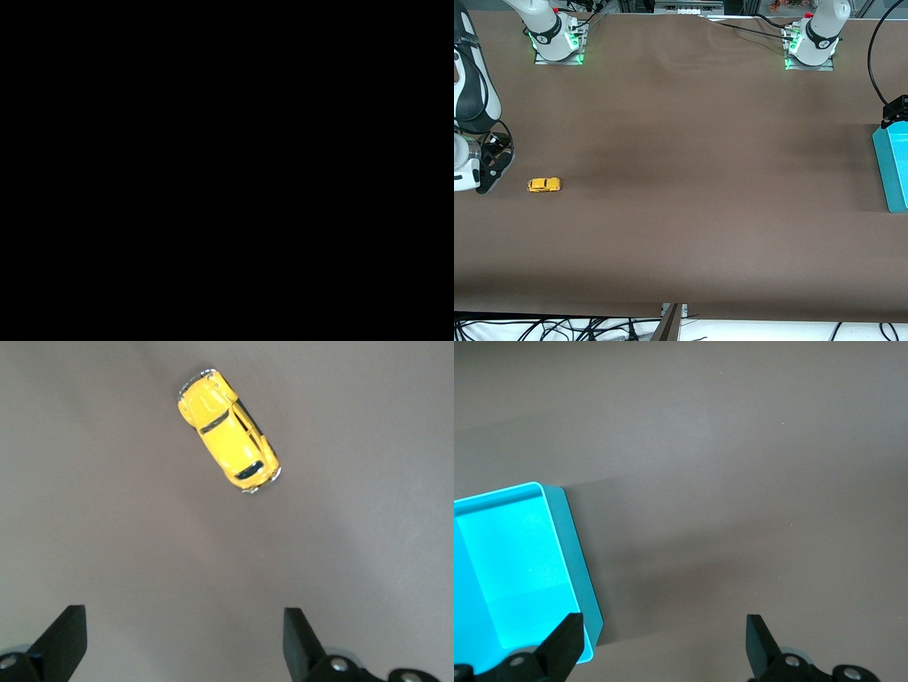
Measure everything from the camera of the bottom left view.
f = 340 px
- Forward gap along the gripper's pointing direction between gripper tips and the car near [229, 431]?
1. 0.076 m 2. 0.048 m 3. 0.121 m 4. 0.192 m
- 3.
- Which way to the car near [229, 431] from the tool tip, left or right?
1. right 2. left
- 1.
